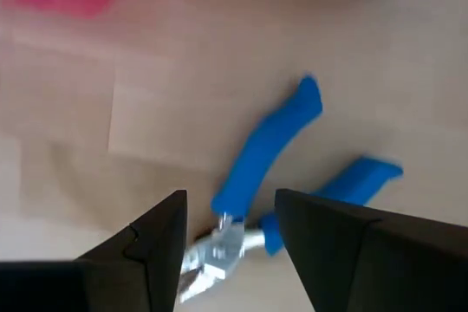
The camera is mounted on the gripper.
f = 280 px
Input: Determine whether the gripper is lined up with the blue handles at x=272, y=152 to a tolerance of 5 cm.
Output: yes
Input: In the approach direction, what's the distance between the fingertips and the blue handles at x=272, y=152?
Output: 3.4 cm
